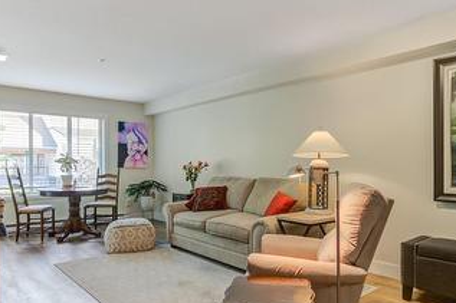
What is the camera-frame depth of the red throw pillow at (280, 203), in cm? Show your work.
Edge pixels: (281, 191), (267, 216)
Actual size across the view ~ 31.1 cm
Size in pixels = sqrt((281 - 267)**2 + (216 - 191)**2) = 29 px
Focal length ~ 340 px
Depth = focal length * actual size / size in pixels = 340 * 31.1 / 29 = 364.6 cm
